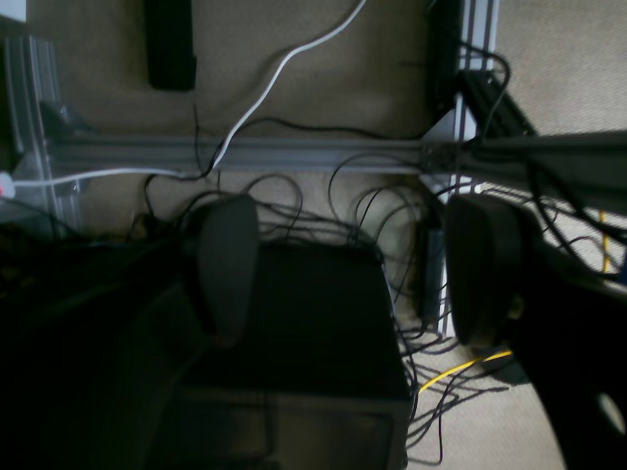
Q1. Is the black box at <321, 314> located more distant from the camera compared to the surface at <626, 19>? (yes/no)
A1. no

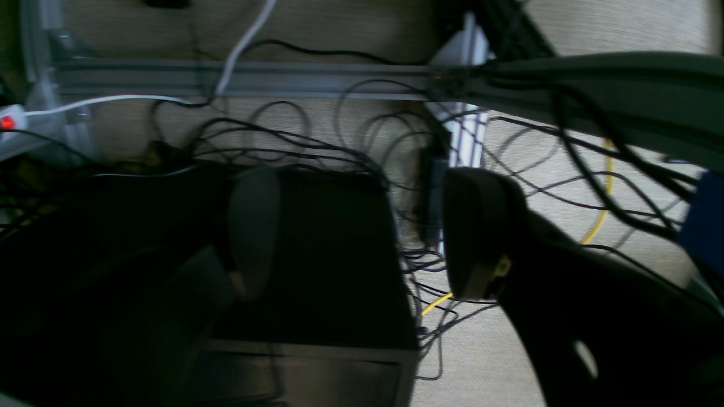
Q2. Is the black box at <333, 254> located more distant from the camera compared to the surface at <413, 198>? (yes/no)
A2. no

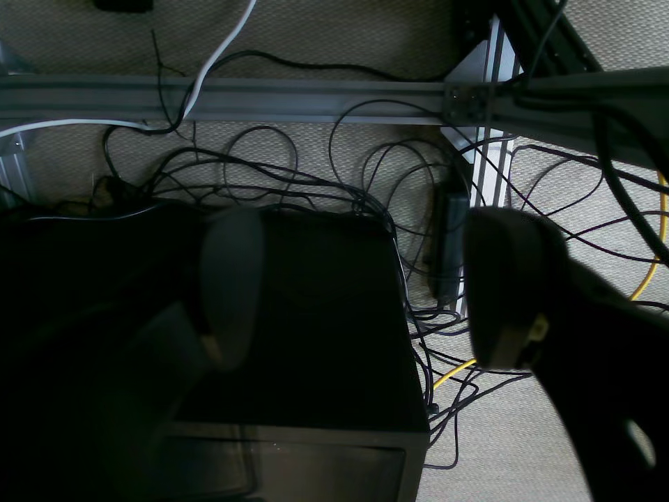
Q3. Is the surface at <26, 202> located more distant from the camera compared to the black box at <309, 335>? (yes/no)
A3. yes

